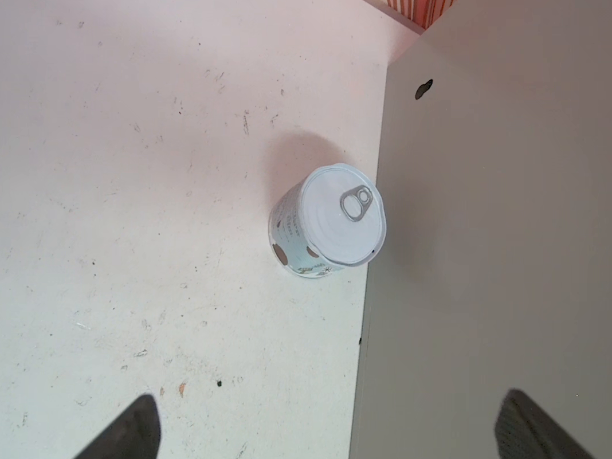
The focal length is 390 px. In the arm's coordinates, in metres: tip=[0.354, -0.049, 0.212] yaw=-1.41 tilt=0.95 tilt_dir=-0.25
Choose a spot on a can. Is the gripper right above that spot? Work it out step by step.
Can: pixel (328, 225)
Going straight down, the gripper lands at: (174, 383)
Gap right in the image ≈ 0.083 m
Gap up in the image ≈ 0.098 m
Image right, in the arm's axes = (cos(yaw), sin(yaw)) = (cos(-1.41), sin(-1.41)) = (0.160, -0.987)
Image up, in the arm's axes = (-sin(yaw), cos(yaw)) = (0.987, 0.160)
Move = gap right * image right + gap up * image up = 0.083 * (0.160, -0.987) + 0.098 * (0.987, 0.160) = (0.110, -0.066) m
New position = tip + move = (0.354, -0.049) + (0.110, -0.066) = (0.464, -0.115) m
Distance to move = sqrt(0.110^2 + (-0.066)^2) = 0.128 m
Lined up (within 0.02 m)? 0.128 >= 0.02, so no
